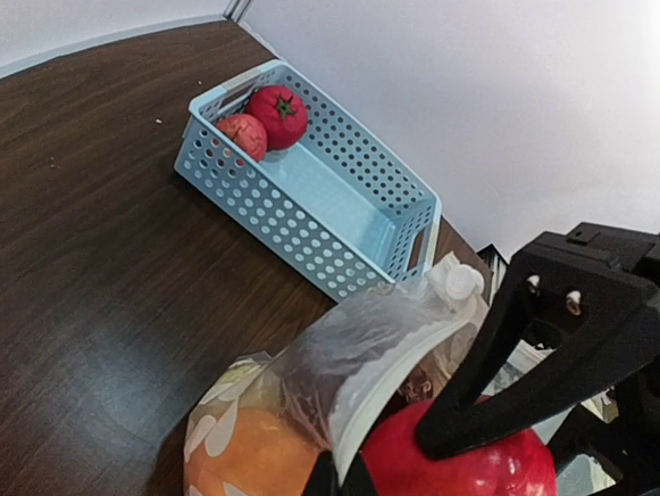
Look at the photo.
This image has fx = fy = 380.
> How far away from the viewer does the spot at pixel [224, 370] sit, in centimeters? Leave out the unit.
30.2
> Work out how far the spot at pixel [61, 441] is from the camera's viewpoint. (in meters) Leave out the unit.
0.194
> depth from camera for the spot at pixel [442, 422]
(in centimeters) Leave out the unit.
10.4
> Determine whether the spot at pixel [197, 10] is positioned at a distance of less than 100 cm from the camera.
yes
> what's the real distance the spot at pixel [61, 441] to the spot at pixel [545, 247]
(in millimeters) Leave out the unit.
303
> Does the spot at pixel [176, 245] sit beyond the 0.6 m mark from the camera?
no
